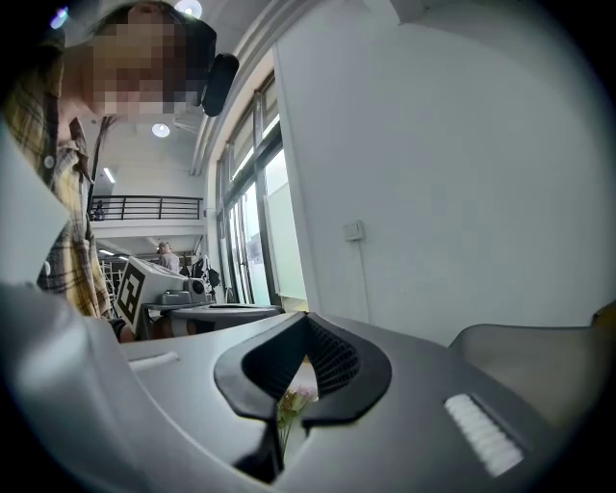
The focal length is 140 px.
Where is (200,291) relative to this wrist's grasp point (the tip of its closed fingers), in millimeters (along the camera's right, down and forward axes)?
(-135, 13, 54)

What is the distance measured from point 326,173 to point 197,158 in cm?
539.8

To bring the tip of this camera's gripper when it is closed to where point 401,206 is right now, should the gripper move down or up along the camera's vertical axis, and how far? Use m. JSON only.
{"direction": "up", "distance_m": 0.190}

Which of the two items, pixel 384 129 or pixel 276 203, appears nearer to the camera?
pixel 384 129

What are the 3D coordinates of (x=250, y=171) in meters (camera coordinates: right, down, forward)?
(-0.893, -1.075, 2.036)

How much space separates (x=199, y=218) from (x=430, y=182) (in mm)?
5838

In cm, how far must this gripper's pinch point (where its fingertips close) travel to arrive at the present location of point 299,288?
141.7

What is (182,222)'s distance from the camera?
3948 millimetres

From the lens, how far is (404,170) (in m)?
0.482

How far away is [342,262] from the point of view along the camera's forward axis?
70.5 cm

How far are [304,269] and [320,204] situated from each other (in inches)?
15.30

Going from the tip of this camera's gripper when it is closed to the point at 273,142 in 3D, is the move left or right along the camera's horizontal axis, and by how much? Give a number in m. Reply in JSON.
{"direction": "left", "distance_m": 0.424}

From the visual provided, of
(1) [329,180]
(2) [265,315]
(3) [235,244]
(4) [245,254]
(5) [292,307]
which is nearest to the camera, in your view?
(2) [265,315]

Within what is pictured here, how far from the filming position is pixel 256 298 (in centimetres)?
222.0

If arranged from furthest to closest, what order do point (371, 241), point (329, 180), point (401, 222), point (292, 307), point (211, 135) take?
point (211, 135) → point (292, 307) → point (329, 180) → point (371, 241) → point (401, 222)

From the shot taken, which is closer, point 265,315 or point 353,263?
point 265,315

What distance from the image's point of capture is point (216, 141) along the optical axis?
3.176m

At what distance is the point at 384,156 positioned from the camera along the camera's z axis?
0.532 meters

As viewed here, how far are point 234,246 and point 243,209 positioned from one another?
86.0cm

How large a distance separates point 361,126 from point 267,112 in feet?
7.916

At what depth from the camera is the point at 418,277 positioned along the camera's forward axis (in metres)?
0.469

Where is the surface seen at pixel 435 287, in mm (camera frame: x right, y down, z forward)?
(465, 169, 421)

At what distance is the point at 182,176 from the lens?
3.960m

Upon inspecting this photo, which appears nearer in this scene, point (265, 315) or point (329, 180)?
point (265, 315)

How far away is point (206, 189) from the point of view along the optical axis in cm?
386.2

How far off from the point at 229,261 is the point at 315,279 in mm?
2818

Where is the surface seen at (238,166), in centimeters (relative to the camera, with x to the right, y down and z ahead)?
(-154.0, -165.2, 280.0)
